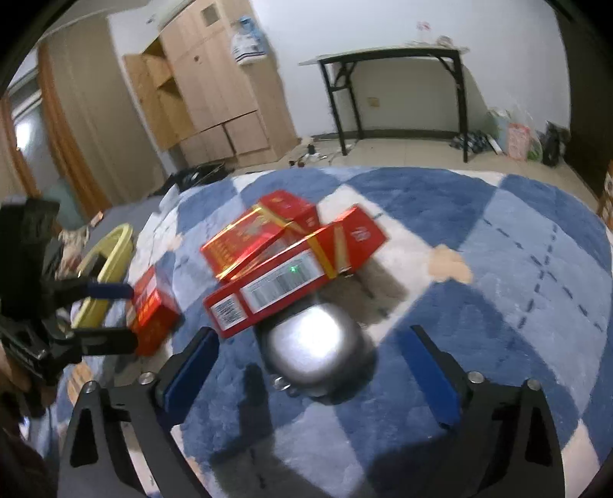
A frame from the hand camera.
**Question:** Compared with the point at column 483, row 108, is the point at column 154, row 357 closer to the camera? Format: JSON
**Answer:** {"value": true}

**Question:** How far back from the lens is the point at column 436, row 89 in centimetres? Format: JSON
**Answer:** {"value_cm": 115.9}

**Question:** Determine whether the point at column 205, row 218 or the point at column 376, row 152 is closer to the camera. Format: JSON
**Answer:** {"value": "point at column 205, row 218"}

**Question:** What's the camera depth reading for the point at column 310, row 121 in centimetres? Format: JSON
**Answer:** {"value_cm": 177.2}

